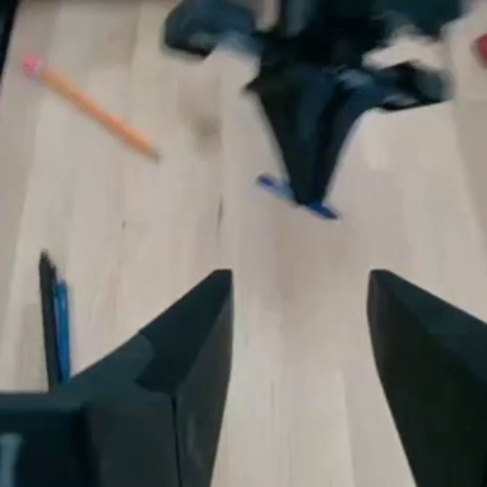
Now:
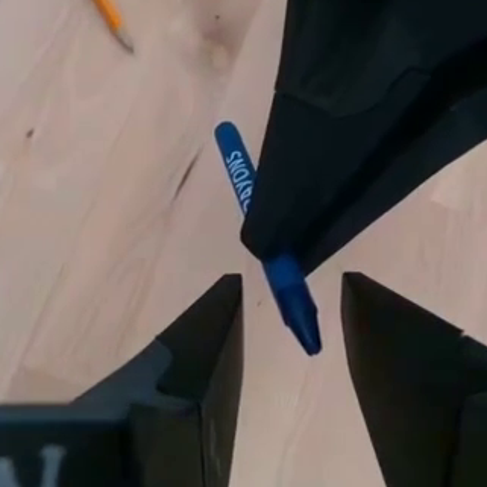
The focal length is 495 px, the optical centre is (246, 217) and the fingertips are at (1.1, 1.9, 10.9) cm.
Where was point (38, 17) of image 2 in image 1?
[102, 161]
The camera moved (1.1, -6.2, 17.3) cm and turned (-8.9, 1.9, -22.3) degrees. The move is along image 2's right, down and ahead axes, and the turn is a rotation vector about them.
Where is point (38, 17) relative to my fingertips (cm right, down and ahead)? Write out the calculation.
In image 1: (102, 161)
Lens distortion: small
Corrected for the turn = (102, 161) rotated by (8.9, -1.9, 22.3) degrees = (127, 25)
Shift in x = 127 - 38 = 89 px
Pixels from centre = 127 - 246 = -119 px
Depth = (focal length · move right - pixels from centre · move ahead) / shift = (495 · 1.1 - (-119) · 17.3) / 89 = (544.5 - (-2058.7)) / 89 = 2603.2 / 89 = 29.2 cm
Right of the camera ≈ -12.4 cm
Down from the camera ≈ -11.9 cm
From the fingertips = (right, down, depth) - fingertips = (-12.4, -11.9, 29.2) - (1.1, 1.9, 10.9) = (-13.5, -13.8, 18.3) cm
Between the fingers? no
